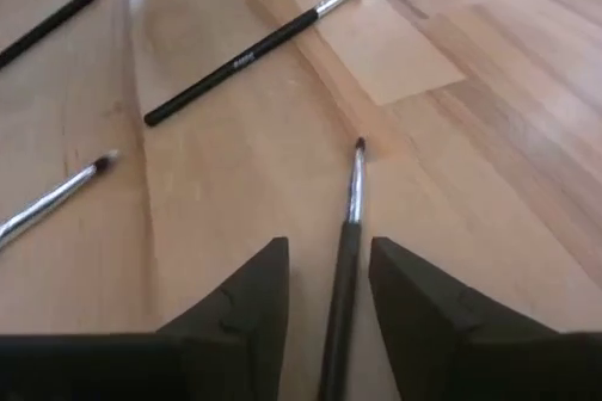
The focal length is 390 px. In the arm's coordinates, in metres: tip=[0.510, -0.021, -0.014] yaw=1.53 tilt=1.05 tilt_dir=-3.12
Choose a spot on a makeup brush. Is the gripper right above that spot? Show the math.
Makeup brush: pixel (345, 264)
Going straight down, the gripper lands at: (334, 253)
Error right in the image: about 0.003 m
Error up in the image: about -0.007 m
Image right, in the arm's axes = (cos(yaw), sin(yaw)) = (cos(1.53), sin(1.53)) = (0.041, 0.999)
Image up, in the arm's axes = (-sin(yaw), cos(yaw)) = (-0.999, 0.041)
Move = error right * image right + error up * image up = 0.003 * (0.041, 0.999) + (-0.007) * (-0.999, 0.041) = (0.007, 0.003) m
Goal = tip + move = (0.510, -0.021) + (0.007, 0.003) = (0.517, -0.018) m
Distance to move = sqrt(0.007^2 + 0.003^2) = 0.008 m
Lined up (within 0.02 m)? 0.008 < 0.02, so yes
